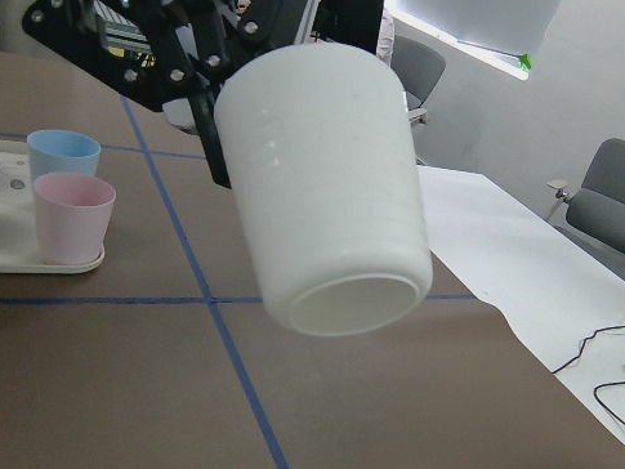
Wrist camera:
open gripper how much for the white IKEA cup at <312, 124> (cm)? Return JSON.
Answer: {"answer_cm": 6.5}
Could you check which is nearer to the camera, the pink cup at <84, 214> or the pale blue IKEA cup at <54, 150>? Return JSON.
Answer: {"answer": "pink cup"}
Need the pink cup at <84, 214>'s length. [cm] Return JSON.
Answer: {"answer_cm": 10.0}
